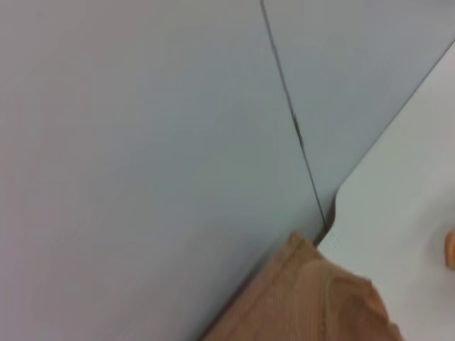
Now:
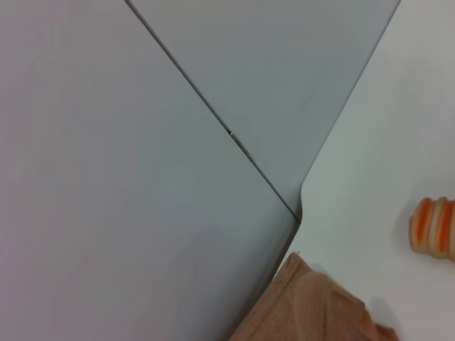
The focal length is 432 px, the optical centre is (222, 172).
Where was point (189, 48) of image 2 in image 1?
[282, 16]
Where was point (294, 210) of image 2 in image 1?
[325, 215]
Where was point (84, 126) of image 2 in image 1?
[178, 59]
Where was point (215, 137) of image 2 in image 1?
[280, 113]
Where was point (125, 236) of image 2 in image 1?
[180, 183]
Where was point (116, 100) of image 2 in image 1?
[211, 44]
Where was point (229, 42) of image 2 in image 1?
[316, 23]
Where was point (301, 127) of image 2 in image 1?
[351, 132]
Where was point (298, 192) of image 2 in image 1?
[332, 196]
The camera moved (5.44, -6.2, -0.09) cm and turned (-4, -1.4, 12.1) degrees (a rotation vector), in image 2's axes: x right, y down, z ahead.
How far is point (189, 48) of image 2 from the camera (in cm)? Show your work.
In image 1: (282, 16)
Lens distortion: small
Without the rotation = (282, 16) rotated by (4, 1.4, -12.1) degrees = (256, -30)
Parallax in y = -30 - 48 = -78 px
Pixels from centre = -30 - 172 = -202 px
Depth = (focal length × move down - pixels from centre × move ahead) / parallax = (432 × (-6.2) - (-202) × (-0.09)) / (-78) = (-2678.4 - 18.18) / (-78) = -2696.58 / (-78) = 34.6 cm
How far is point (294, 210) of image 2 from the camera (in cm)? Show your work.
In image 1: (325, 215)
Lens distortion: small
Without the rotation = (325, 215) rotated by (4, 1.4, -12.1) degrees = (339, 161)
Parallax in y = 161 - 210 = -49 px
Pixels from centre = 161 - 172 = -11 px
Depth = (focal length × move down - pixels from centre × move ahead) / parallax = (432 × (-6.2) - (-11) × (-0.09)) / (-49) = (-2678.4 - 0.99) / (-49) = -2679.39 / (-49) = 54.7 cm
